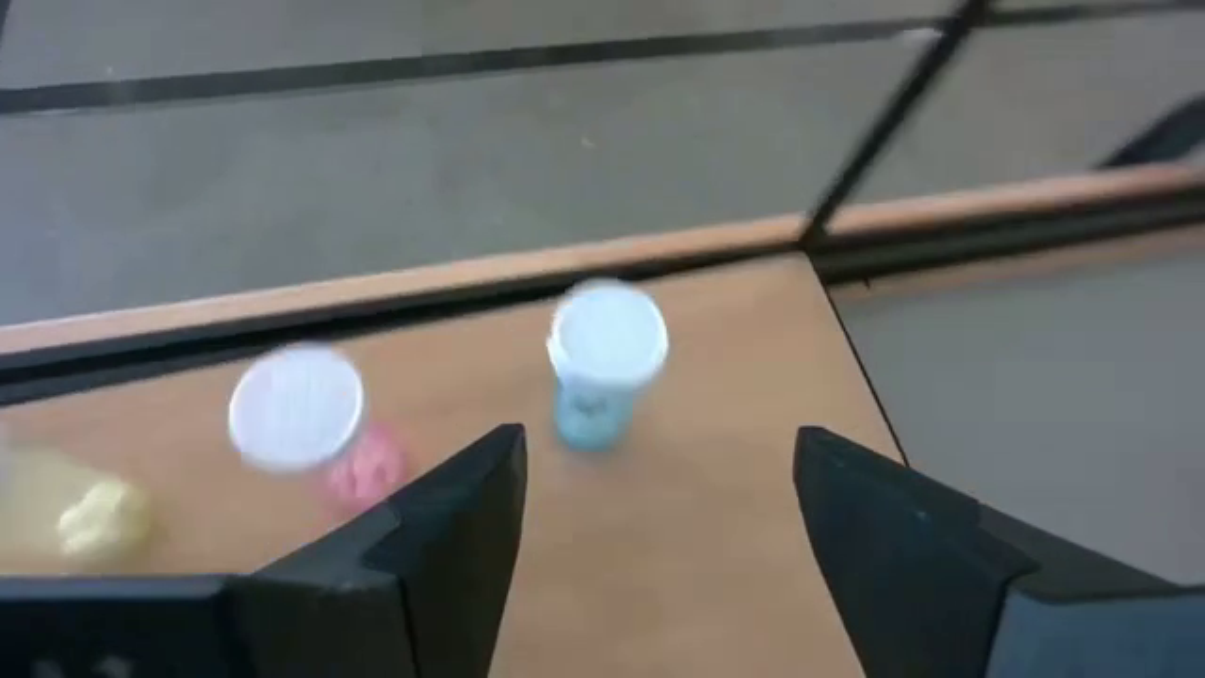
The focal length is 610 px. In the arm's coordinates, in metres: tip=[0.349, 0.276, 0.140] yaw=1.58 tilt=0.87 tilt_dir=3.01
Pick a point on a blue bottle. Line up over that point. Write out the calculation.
Blue bottle: pixel (603, 368)
Going straight down, the gripper lands at: (597, 541)
Offset right in the picture ≈ -0.009 m
Offset up in the picture ≈ 0.025 m
Picture right, in the arm's axes = (cos(yaw), sin(yaw)) = (cos(1.58), sin(1.58)) = (-0.009, 1.000)
Picture up, in the arm's axes = (-sin(yaw), cos(yaw)) = (-1.000, -0.009)
Move = offset right * picture right + offset up * picture up = -0.009 * (-0.009, 1.000) + 0.025 * (-1.000, -0.009) = (-0.025, -0.009) m
Target = tip + move = (0.349, 0.276) + (-0.025, -0.009) = (0.324, 0.267) m
Length of the move = sqrt((-0.025)^2 + (-0.009)^2) = 0.027 m
Already lined up (within 0.02 m)? 0.027 >= 0.02, so no
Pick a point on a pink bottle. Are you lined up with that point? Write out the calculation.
Pink bottle: pixel (309, 424)
Going straight down, the gripper lands at: (597, 541)
Offset right in the picture ≈ -0.068 m
Offset up in the picture ≈ 0.009 m
Picture right, in the arm's axes = (cos(yaw), sin(yaw)) = (cos(1.58), sin(1.58)) = (-0.009, 1.000)
Picture up, in the arm's axes = (-sin(yaw), cos(yaw)) = (-1.000, -0.009)
Move = offset right * picture right + offset up * picture up = -0.068 * (-0.009, 1.000) + 0.009 * (-1.000, -0.009) = (-0.008, -0.068) m
Target = tip + move = (0.349, 0.276) + (-0.008, -0.068) = (0.341, 0.208) m
Length of the move = sqrt((-0.008)^2 + (-0.068)^2) = 0.068 m
Lined up (within 0.02 m)? 0.068 >= 0.02, so no
